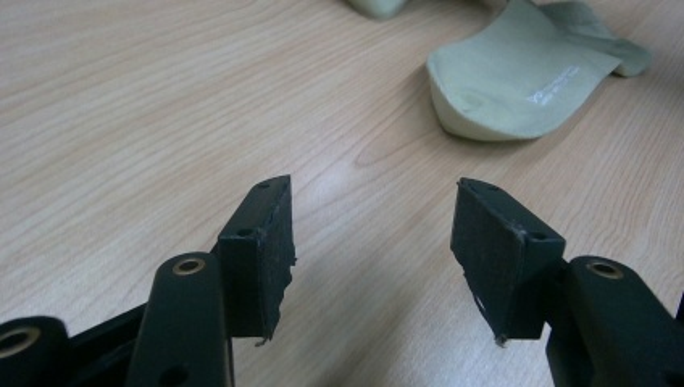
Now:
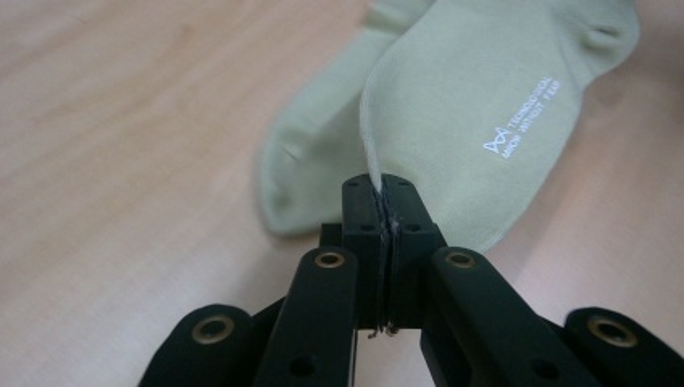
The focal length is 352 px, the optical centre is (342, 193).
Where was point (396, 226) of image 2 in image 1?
on the gripper
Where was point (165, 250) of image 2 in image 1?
[218, 25]
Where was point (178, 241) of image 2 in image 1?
[228, 22]
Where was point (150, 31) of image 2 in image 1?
out of view
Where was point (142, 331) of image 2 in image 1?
[194, 59]
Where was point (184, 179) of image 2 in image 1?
out of view
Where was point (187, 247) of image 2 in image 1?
[235, 26]
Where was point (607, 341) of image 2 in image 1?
on the gripper
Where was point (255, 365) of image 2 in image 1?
on the gripper
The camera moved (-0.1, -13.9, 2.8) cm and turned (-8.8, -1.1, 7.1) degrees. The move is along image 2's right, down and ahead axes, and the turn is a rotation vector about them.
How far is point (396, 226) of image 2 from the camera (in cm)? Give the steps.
In image 1: it moves with the camera, so can't triangulate
Depth by eye ≈ 8.4 cm
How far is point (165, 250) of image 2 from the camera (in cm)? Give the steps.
In image 1: (218, 25)
Lens distortion: small
Without the rotation = (218, 25) rotated by (8.8, 1.1, -7.1) degrees = (190, -27)
Shift in y = -27 - 250 = -277 px
Pixels from centre = -27 - 193 = -220 px
Depth = (focal length × move down - pixels from centre × move ahead) / shift = (352 × (-13.9) - (-220) × 2.8) / (-277) = (-4892.8 - (-616)) / (-277) = -4276.8 / (-277) = 15.4 cm
